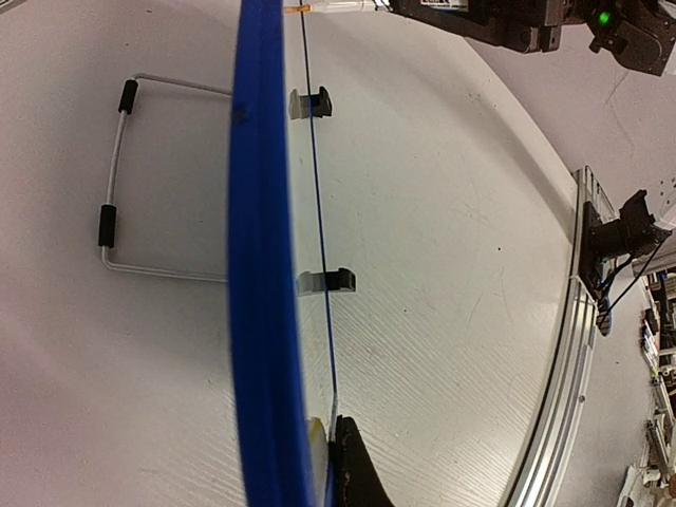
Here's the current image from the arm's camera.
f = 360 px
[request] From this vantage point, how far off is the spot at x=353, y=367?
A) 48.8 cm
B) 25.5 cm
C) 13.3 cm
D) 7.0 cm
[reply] B
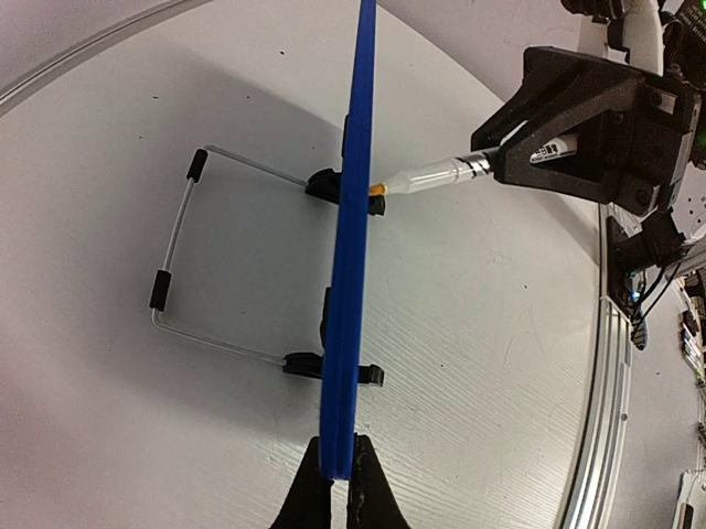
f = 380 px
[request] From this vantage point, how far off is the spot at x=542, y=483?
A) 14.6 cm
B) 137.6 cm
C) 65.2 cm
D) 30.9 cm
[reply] D
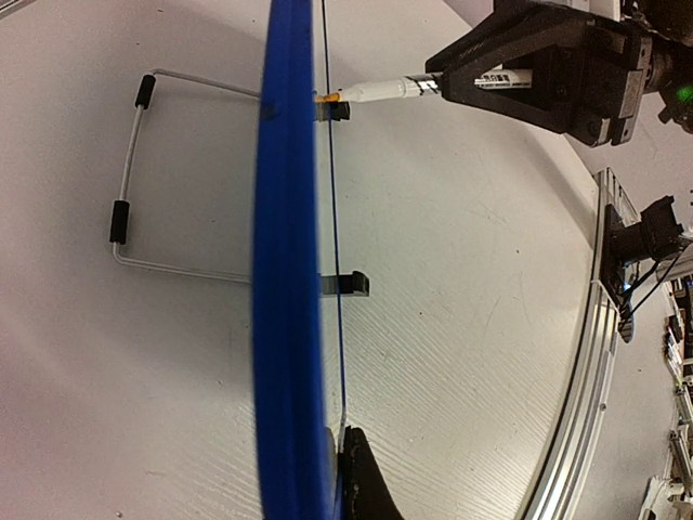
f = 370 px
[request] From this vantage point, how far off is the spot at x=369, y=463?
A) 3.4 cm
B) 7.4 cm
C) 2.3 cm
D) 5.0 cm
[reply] B
